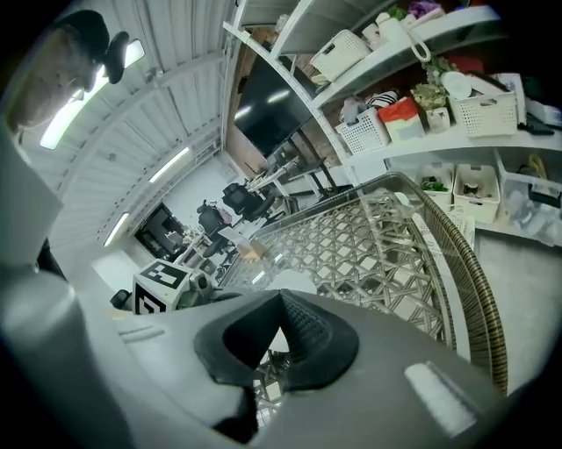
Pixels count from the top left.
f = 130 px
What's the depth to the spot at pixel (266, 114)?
1125 mm
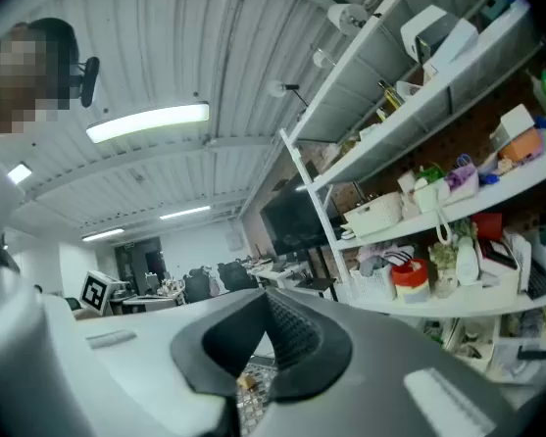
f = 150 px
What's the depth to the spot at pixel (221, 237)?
5018 mm
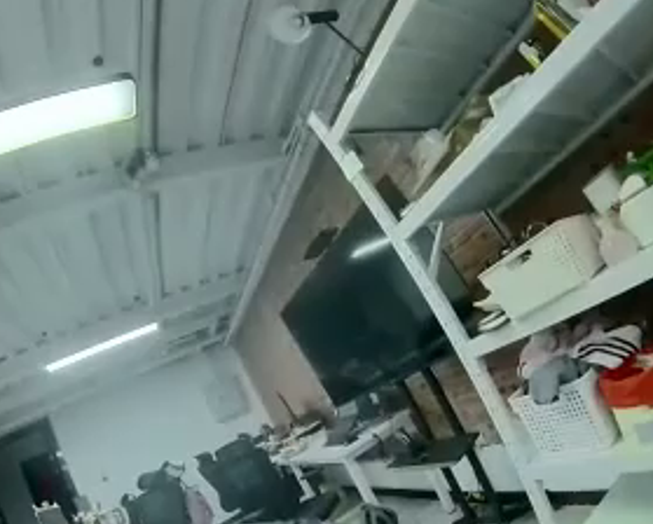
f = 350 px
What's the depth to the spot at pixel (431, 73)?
1199 mm
